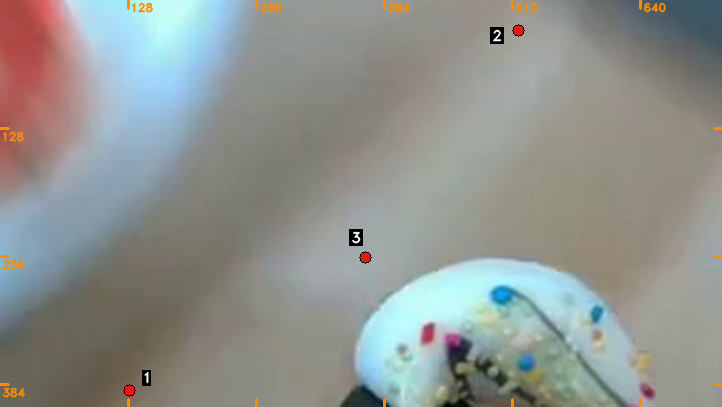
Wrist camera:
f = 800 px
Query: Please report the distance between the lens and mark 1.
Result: Roughly 15.4 cm
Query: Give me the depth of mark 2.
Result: Roughly 19.4 cm
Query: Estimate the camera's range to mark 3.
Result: Roughly 17.4 cm
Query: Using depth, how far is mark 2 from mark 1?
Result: Roughly 12.0 cm
